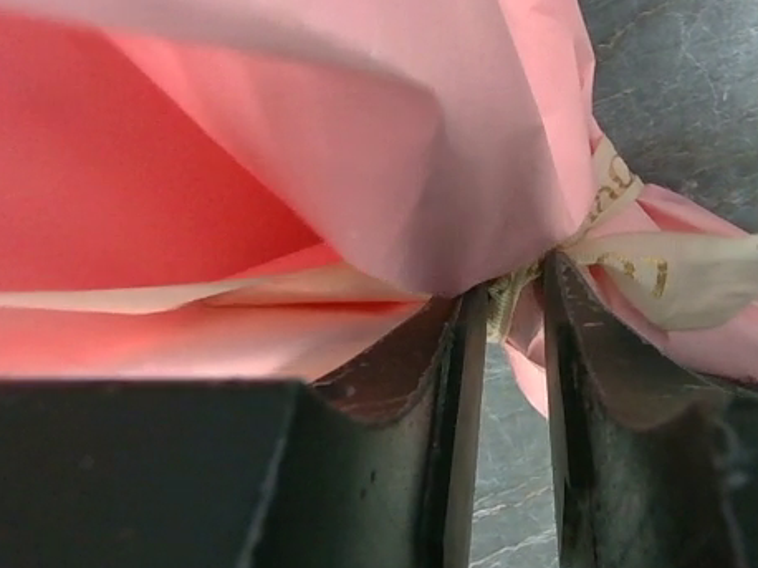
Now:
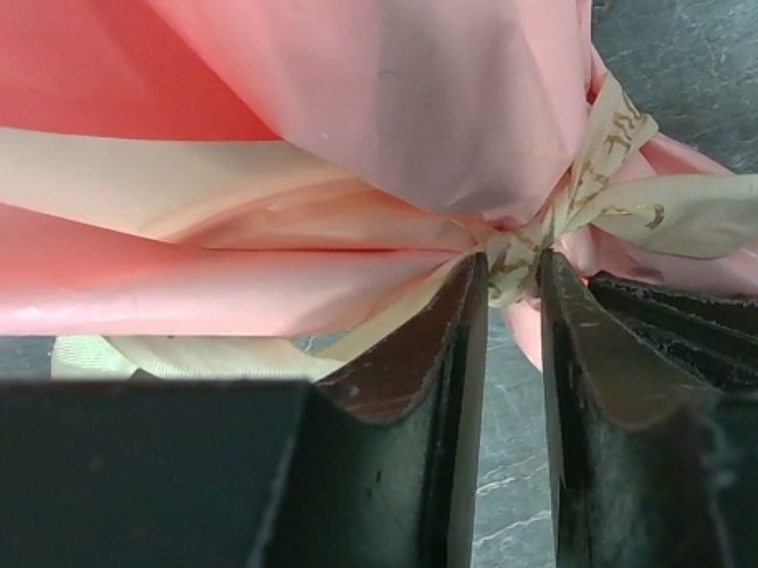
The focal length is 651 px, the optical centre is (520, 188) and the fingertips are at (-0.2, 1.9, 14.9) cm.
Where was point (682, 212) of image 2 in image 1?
[689, 273]
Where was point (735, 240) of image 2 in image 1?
[744, 300]
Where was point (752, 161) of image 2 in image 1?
[749, 197]
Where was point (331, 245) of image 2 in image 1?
[332, 300]
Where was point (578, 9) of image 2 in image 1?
[580, 74]
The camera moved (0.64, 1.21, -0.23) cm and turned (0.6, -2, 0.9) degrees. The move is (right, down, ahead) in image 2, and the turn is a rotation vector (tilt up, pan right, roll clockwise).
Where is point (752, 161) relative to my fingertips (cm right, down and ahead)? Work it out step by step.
In image 1: (749, 197)
Lens distortion: small
Without the rotation = (749, 197) rotated by (-0.6, 2, -0.9) degrees = (775, 200)
Disparity in y = 200 - 161 = 39 px
Pixels from centre = 200 - 188 = 12 px
Depth = (focal length * move down - pixels from centre * move ahead) / disparity = (651 * 1.21 - 12 * (-0.23)) / 39 = (787.71 - (-2.76)) / 39 = 790.47 / 39 = 20.3 cm
Right of the camera = (x - centre x) * depth / focal length = (752 - 520) * 20.3 / 651 = 7.2 cm
Down from the camera = (y - centre y) * depth / focal length = (161 - 188) * 20.3 / 651 = -0.8 cm
Offset = (right, down, depth) - fingertips = (7.2, -0.8, 20.3) - (-0.2, 1.9, 14.9) = (7.4, -2.7, 5.4) cm
If I closed now, would that point be between the fingertips? no
